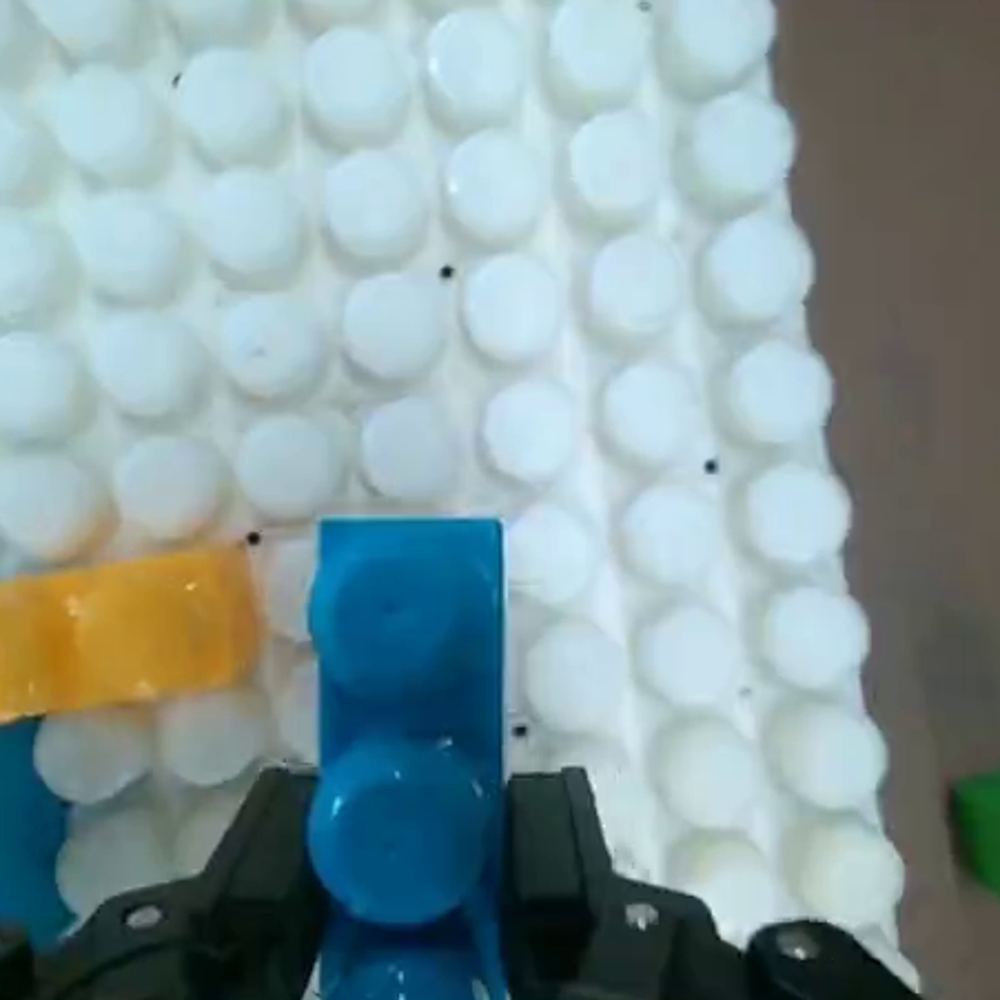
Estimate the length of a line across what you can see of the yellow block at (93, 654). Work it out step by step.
Actual size ≈ 3.1 cm
Edge pixels: (79, 568), (102, 708)
Apparent size = sqrt((102 - 79)^2 + (708 - 568)^2) = 142 px
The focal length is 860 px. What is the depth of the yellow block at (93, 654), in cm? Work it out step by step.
Depth = focal length * actual size / apparent size = 860 * 3.1 / 142 = 18.8 cm
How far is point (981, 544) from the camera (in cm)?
25.6
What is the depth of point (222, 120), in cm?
21.5
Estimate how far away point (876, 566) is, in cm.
25.5
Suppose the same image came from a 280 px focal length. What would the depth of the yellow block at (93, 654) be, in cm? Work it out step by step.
Depth = focal length * actual size / apparent size = 280 * 3.1 / 142 = 6.1 cm
